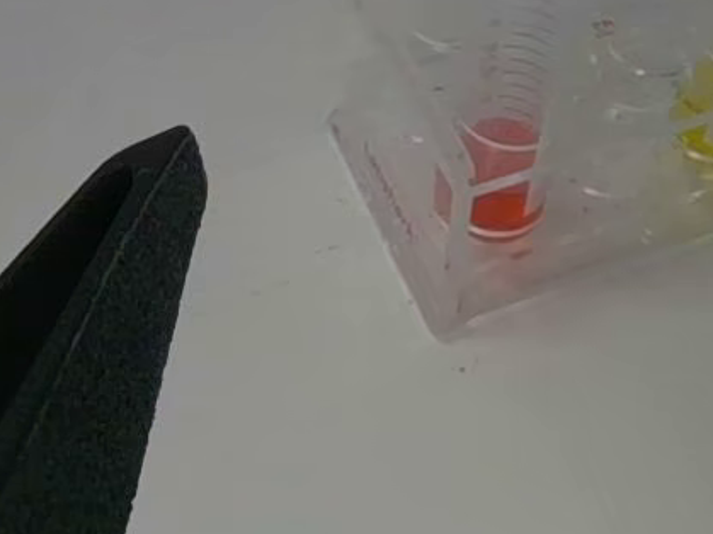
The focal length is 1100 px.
Estimate depth: the surface at x=601, y=322. (Unit: centimeters) Digits only.
32.8
Tell me the distance between the camera and the surface at x=84, y=170. (Unit: centimeters) Digits only.
35.5
Determine whether the surface at x=2, y=106 or the surface at x=339, y=512 is closer to the camera.
surface at x=339, y=512
How far is the surface at x=490, y=344 from me, looking through this camera, in centimeters? Digits only.
32.3
